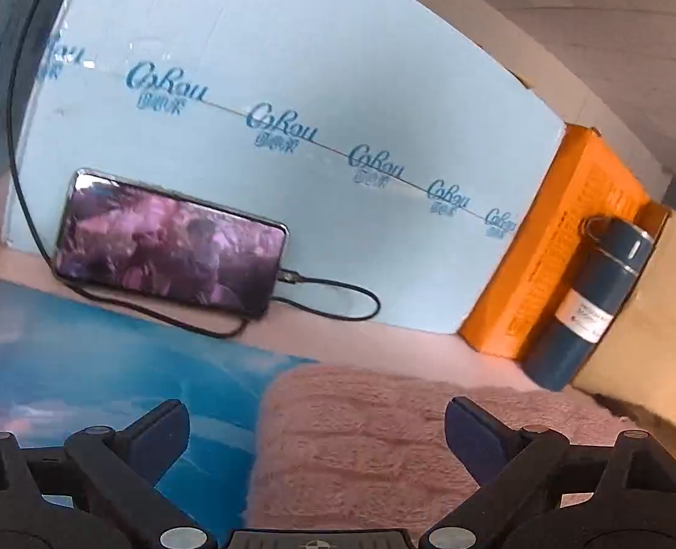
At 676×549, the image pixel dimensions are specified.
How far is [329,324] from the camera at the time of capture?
1.328 ft

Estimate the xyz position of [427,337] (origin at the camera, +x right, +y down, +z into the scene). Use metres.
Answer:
(0.096, 0.067, 0.483)

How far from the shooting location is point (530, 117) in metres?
0.416

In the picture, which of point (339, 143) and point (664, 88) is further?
point (664, 88)

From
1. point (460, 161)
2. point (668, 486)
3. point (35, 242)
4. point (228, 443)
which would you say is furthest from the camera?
point (460, 161)

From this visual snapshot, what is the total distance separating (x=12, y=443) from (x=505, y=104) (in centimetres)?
43.9

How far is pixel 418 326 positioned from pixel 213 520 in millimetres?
349

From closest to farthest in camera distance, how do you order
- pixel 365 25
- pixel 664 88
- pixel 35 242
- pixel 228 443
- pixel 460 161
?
pixel 228 443 < pixel 35 242 < pixel 365 25 < pixel 460 161 < pixel 664 88

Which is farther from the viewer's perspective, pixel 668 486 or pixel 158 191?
pixel 158 191

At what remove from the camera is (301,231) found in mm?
358

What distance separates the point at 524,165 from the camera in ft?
1.451

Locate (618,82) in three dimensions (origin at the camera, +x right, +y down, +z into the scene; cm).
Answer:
(283.5, -195.4, 369.9)

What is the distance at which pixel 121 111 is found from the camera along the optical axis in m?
0.256

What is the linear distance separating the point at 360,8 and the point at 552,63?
4904mm

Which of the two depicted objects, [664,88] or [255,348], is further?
[664,88]

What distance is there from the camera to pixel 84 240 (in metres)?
0.264

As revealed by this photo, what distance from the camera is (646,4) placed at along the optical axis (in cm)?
214.2

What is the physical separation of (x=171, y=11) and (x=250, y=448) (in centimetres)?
26.2

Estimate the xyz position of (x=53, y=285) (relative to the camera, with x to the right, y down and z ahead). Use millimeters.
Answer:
(-186, 5, 258)

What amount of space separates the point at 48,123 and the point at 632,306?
0.655 meters

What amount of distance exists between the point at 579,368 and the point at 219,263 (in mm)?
457

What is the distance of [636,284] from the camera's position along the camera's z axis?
51.4 cm

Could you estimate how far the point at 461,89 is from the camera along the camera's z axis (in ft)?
1.193
